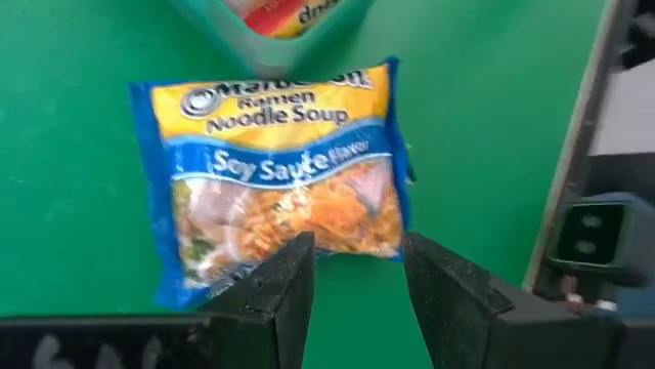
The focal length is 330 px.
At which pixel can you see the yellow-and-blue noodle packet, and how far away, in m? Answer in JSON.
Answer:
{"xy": [278, 176], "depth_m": 0.157}

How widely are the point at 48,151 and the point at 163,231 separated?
0.076m

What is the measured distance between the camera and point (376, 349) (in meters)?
0.198

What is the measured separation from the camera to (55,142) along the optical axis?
170 millimetres

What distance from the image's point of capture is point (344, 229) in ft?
0.525

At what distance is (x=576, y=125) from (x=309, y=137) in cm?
23.5

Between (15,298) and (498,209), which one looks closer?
(15,298)

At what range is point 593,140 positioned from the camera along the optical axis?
0.264m

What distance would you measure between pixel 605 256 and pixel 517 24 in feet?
0.614

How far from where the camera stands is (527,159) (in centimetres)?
24.8

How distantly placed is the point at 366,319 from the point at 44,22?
0.802 feet

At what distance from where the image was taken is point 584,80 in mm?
274

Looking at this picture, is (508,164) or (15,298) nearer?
(15,298)

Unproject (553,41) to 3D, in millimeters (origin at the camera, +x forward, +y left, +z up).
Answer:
(273, -186, 121)

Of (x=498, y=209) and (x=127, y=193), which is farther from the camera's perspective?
(x=498, y=209)

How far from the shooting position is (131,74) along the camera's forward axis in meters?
0.184

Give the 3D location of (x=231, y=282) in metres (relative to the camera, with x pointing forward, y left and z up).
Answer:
(0.158, 0.047, -0.045)

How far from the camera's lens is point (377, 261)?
20.6 centimetres
